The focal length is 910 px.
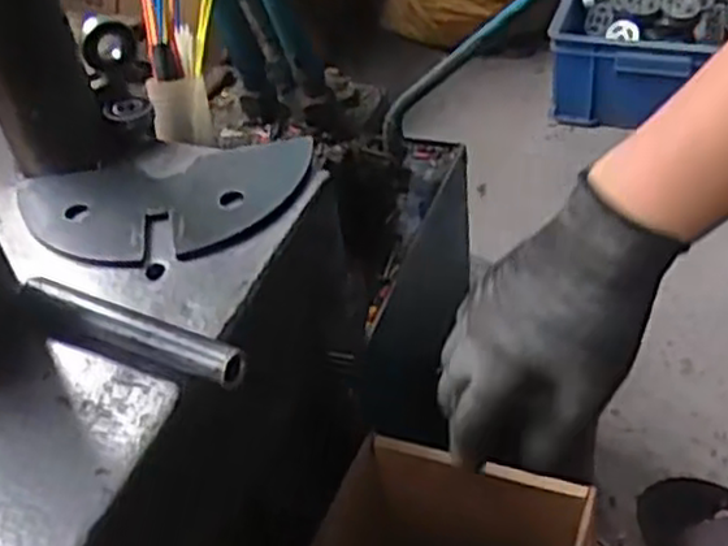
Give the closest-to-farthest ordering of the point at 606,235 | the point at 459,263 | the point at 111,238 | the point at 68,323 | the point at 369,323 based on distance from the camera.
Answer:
the point at 606,235 < the point at 68,323 < the point at 111,238 < the point at 369,323 < the point at 459,263

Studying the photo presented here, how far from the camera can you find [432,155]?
2.991 feet

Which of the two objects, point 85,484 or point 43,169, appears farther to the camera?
point 43,169

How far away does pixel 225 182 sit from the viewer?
0.583 meters

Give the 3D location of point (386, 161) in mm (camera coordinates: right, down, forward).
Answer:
(19, -94, 766)

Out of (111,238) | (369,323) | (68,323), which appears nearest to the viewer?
(68,323)

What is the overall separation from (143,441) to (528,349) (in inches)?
7.68

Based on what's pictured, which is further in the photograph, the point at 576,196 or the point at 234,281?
the point at 234,281

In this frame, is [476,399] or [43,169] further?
[43,169]

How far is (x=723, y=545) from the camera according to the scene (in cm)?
81.3

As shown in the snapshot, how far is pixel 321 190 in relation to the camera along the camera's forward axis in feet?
1.961

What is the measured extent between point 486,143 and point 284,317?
0.746 m

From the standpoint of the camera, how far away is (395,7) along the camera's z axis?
1.594 meters

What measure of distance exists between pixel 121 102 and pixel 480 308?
0.311m

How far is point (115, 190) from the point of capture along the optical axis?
594 millimetres

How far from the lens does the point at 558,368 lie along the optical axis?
0.447 metres

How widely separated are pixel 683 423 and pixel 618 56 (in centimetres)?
55.7

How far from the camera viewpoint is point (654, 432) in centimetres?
95.9

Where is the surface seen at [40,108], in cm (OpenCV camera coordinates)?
(-20.8, -10.6, 58.8)

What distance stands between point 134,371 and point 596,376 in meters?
0.240

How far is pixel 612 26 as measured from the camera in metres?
1.323

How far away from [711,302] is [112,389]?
0.837 meters

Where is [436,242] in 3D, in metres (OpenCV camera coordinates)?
(0.065, -0.028, 0.821)
